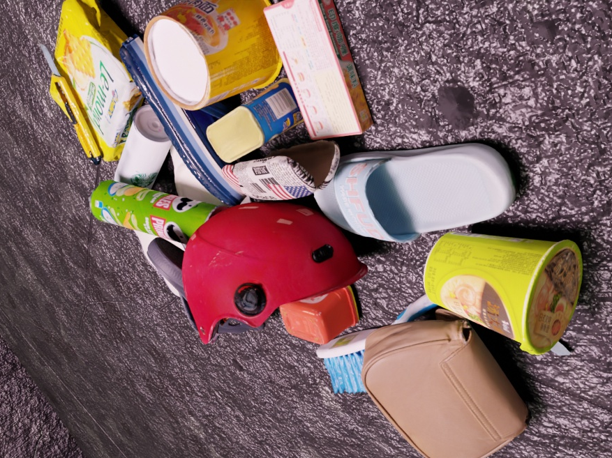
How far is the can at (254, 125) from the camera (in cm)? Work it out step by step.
Edges: (212, 147), (294, 98)
Actual size parallel to the image plane ≈ 11.5 cm
Size in the image = √((294 - 212)² + (147 - 98)²) = 96 px
Focal length ≈ 640 px
Distance from the camera = focal length · actual size / size in the image = 640 · 11.5 / 96 = 76.7 cm
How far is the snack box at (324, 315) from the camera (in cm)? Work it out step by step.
Edges: (285, 329), (358, 308)
Actual size parallel to the image plane ≈ 10.6 cm
Size in the image = √((358 - 285)² + (329 - 308)²) = 76 px
Distance from the camera = focal length · actual size / size in the image = 640 · 10.6 / 76 = 89.3 cm
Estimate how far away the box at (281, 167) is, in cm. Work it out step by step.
Edges: (226, 179), (339, 149)
Actual size parallel to the image plane ≈ 13.9 cm
Size in the image = √((339 - 226)² + (179 - 149)²) = 117 px
Distance from the camera = focal length · actual size / size in the image = 640 · 13.9 / 117 = 76.0 cm
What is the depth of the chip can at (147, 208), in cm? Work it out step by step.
Edges: (90, 197), (201, 225)
Actual size parallel to the image plane ≈ 17.3 cm
Size in the image = √((201 - 90)² + (225 - 197)²) = 114 px
Distance from the camera = focal length · actual size / size in the image = 640 · 17.3 / 114 = 97.1 cm
